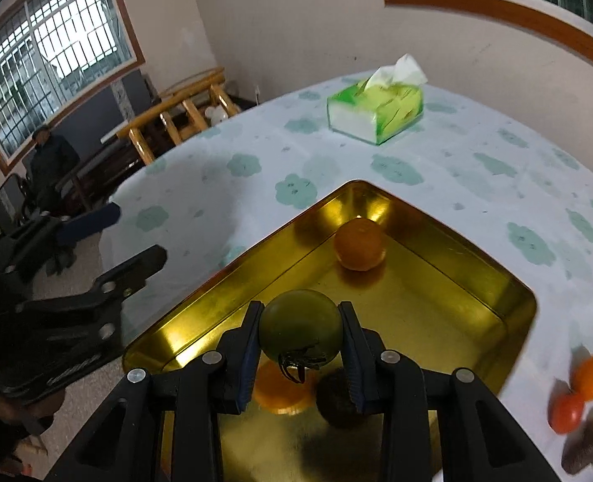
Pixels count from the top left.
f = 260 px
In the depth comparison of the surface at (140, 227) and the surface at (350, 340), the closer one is the surface at (350, 340).
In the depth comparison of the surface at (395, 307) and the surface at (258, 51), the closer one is the surface at (395, 307).
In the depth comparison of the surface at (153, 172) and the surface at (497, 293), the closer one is the surface at (497, 293).
